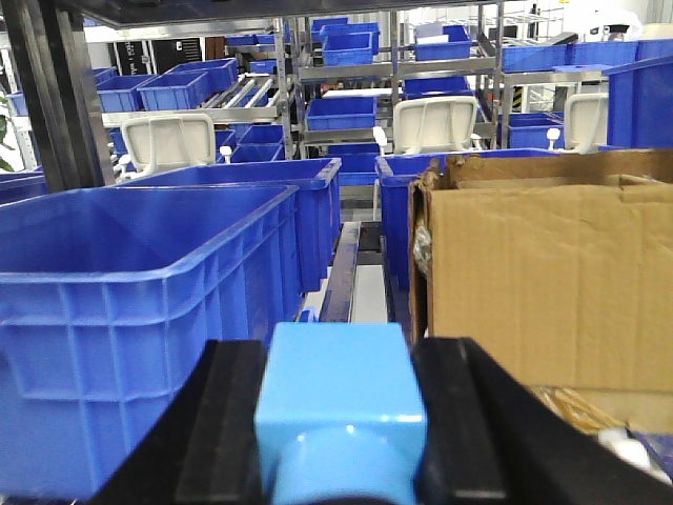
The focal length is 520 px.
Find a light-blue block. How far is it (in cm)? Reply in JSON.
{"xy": [342, 421], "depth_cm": 8.4}
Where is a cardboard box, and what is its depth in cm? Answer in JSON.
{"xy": [548, 251], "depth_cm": 38.6}
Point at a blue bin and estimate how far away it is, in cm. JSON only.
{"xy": [120, 279], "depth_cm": 29.4}
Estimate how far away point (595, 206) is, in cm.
37.4
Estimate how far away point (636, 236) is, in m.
0.372
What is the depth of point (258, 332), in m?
0.512
